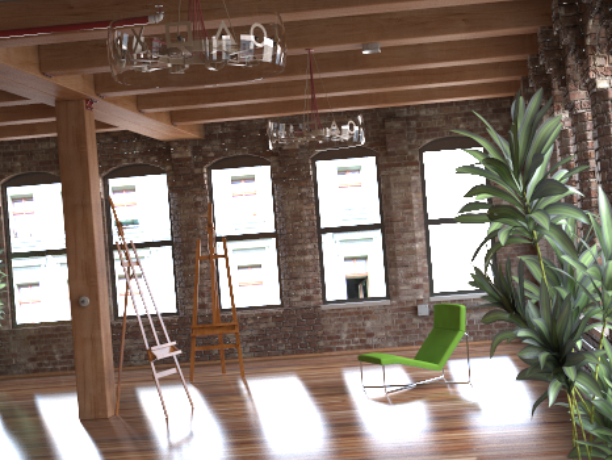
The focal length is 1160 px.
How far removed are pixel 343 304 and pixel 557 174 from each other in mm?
10868

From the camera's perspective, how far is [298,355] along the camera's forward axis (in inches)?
628

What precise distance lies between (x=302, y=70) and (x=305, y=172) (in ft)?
16.0

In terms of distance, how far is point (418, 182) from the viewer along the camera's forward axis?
1581 centimetres

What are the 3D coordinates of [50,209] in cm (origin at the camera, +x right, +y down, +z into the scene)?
(-358, -29, 1662)

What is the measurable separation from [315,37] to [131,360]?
25.9 ft

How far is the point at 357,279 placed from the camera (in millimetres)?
16017

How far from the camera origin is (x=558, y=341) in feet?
16.0

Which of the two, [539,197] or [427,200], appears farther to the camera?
[427,200]

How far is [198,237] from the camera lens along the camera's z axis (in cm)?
1614

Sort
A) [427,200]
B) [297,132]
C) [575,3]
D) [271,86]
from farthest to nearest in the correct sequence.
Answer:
[427,200]
[271,86]
[297,132]
[575,3]

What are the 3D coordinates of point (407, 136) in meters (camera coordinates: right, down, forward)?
(1.38, -1.27, 15.74)

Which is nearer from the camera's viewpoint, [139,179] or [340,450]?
[340,450]

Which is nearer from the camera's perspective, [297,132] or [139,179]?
[297,132]

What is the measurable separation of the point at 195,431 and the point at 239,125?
22.4 ft

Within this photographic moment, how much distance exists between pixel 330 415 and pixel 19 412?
394cm

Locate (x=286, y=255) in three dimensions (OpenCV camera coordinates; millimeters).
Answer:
(-256, 352, 15994)

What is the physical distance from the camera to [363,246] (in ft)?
52.5

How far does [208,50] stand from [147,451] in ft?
16.2

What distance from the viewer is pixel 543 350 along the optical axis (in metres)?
4.89

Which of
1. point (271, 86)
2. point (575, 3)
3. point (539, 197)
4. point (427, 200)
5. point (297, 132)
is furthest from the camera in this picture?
point (427, 200)

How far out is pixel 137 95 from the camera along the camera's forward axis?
42.0 feet

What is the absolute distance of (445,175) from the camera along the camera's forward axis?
15.9 meters
